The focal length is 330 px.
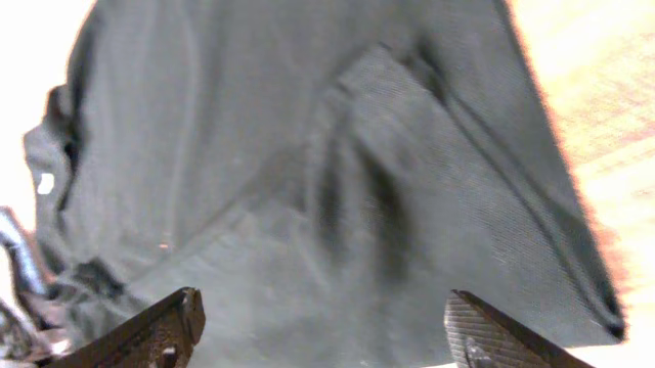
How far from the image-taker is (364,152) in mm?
161

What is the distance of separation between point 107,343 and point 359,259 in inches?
5.15

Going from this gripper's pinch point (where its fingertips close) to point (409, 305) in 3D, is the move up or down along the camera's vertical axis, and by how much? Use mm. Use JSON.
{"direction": "down", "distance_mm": 26}

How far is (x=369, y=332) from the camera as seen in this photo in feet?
0.60

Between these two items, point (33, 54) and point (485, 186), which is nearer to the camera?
point (485, 186)

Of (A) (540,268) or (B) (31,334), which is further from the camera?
(B) (31,334)

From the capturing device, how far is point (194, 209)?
9.99 inches

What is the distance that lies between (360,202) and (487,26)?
0.304ft

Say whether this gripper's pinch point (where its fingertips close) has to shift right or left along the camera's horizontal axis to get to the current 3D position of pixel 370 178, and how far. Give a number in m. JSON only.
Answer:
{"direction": "right", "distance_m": 0.023}

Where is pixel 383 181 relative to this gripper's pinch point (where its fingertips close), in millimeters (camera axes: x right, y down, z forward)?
(28, -36, 64)

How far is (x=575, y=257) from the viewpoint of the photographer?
121mm

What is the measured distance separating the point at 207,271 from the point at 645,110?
0.27 m

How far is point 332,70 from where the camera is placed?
16.3 centimetres

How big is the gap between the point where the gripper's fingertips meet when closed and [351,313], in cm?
10.2

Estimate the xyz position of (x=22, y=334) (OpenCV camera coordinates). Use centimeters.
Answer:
(-47.4, 23.8, 51.6)

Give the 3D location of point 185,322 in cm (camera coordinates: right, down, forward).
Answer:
(-3.5, 3.6, 8.4)

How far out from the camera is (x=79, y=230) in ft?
1.33

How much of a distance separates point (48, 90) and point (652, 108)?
497mm

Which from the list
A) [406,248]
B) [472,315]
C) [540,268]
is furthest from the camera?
[406,248]

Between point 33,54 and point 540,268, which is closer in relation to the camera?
point 540,268

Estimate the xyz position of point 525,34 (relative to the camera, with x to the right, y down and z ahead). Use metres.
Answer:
(0.071, -0.053, 0.116)

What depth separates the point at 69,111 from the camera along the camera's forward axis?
13.49 inches

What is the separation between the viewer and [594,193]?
11.5 cm

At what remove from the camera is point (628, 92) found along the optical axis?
0.10 metres

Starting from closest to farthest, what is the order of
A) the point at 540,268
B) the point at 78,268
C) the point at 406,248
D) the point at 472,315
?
the point at 472,315 → the point at 540,268 → the point at 406,248 → the point at 78,268

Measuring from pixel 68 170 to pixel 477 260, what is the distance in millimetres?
439

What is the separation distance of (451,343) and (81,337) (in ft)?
1.93
